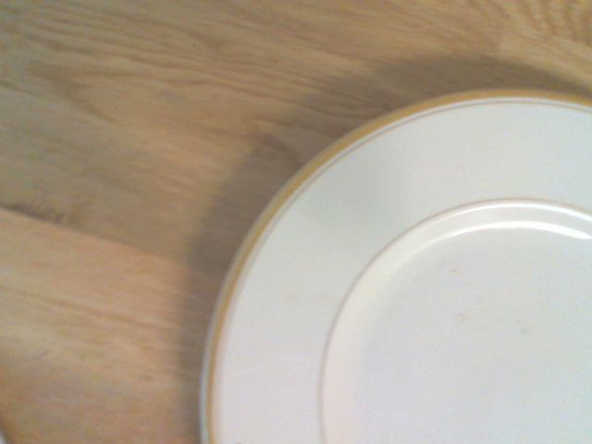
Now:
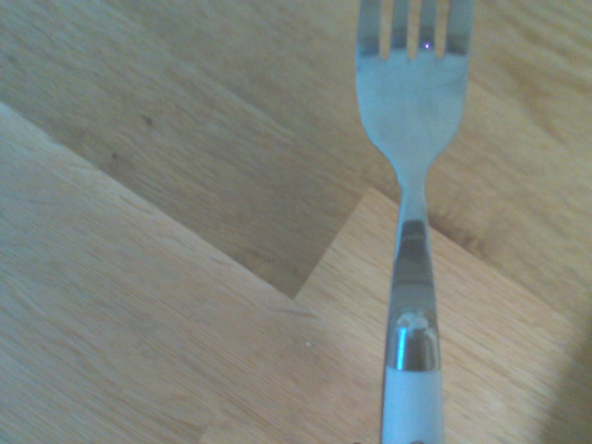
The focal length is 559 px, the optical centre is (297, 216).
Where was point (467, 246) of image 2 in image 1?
[60, 222]
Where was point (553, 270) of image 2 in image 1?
[138, 221]
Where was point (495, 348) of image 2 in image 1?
[111, 299]
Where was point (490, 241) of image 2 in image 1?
[79, 214]
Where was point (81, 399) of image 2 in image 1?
out of view
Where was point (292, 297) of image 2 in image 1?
out of view
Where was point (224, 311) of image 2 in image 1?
out of view
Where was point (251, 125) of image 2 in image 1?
out of view
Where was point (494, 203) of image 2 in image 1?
[71, 183]
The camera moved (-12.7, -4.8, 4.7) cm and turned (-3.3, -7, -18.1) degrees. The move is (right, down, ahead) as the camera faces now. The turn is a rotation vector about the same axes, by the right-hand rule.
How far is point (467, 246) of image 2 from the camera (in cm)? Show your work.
Same point in image 1: (60, 222)
Lens distortion: small
Corrected for the turn = (60, 222) rotated by (3.3, 7, 18.1) degrees = (149, 130)
Parallax in x = 149 − 467 = -318 px
Pixels from centre = 149 − 297 = -148 px
Depth = (focal length × move right − pixels from centre × move ahead) ÷ parallax = (559 × (-12.7) − (-148) × 4.7) ÷ (-318) = (-7099.3 − (-695.6)) ÷ (-318) = -6403.7 ÷ (-318) = 20.1 cm
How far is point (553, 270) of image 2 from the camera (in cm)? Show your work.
Same point in image 1: (138, 221)
Lens distortion: small
Corrected for the turn = (138, 221) rotated by (3.3, 7, 18.1) degrees = (219, 152)
Parallax in x = 219 − 553 = -334 px
Pixels from centre = 219 − 297 = -78 px
Depth = (focal length × move right − pixels from centre × move ahead) ÷ parallax = (559 × (-12.7) − (-78) × 4.7) ÷ (-334) = (-7099.3 − (-366.6)) ÷ (-334) = -6732.7 ÷ (-334) = 20.2 cm
